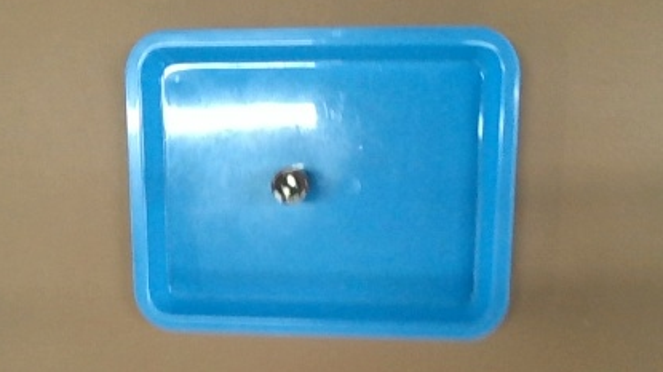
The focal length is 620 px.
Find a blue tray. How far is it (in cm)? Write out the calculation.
Pixel: (393, 118)
Edges: (130, 182), (513, 182)
Apparent size = 513 - 130 = 383 px
Actual size ~ 33.4 cm
Distance from the camera = focal length * actual size / apparent size = 620 * 33.4 / 383 = 54.1 cm
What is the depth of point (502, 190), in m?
0.526
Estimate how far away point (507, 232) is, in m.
0.531
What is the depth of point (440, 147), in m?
0.548
